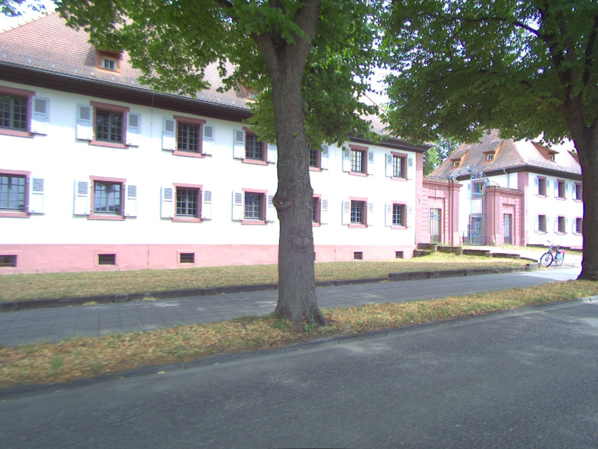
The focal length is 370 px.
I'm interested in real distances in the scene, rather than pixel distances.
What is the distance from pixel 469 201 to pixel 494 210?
6.04 meters

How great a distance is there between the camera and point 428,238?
76.6 feet

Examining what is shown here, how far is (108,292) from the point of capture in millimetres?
7712

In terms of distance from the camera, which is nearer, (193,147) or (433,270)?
(433,270)

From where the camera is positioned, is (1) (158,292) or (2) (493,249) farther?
(2) (493,249)

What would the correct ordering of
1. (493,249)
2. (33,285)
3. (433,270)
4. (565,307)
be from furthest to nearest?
(493,249), (433,270), (33,285), (565,307)

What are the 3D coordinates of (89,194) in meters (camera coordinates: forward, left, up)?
(15.31, 8.48, 1.17)

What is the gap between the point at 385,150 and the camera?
22626 mm

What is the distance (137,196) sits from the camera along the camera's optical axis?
53.0 feet

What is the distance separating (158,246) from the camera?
16.4m

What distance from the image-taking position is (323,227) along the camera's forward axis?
20.5 metres

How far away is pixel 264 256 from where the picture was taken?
1873 centimetres

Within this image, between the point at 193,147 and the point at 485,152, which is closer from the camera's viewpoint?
the point at 193,147

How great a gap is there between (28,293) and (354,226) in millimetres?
16462

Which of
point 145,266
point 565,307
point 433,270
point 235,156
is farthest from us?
point 235,156

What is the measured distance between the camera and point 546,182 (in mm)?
31097

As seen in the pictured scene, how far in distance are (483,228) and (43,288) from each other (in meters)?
28.5

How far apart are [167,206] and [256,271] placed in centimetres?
710

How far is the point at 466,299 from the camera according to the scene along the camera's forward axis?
24.2ft

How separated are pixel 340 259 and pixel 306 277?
11482 mm

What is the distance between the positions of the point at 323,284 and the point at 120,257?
10.1 m

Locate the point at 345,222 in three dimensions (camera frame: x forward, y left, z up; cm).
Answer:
(2114, -268, 12)

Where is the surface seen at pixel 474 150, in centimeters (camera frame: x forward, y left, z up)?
(3481, -1693, 685)
